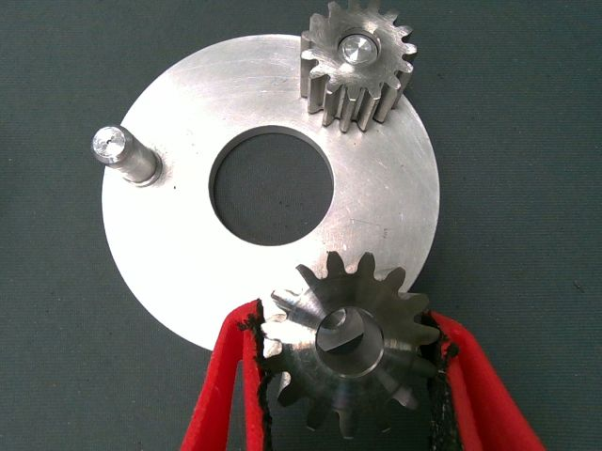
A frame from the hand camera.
Q1. Camera distance of the round silver plate @ (189, 254), in centimeters? A rough figure will do.
A1. 14 cm.

Q2. I'm trying to figure out if the spot at (336, 296) or the spot at (388, 156) is closer to the camera. Which?
A2. The spot at (336, 296).

Q3. What is the distance between the camera and the spot at (53, 425), in centimeters? A rough figure will do.
A3. 13 cm.

Q4. Pick the farther one: the planetary gear @ (347, 359) or the spot at (294, 16).
A4. The spot at (294, 16).

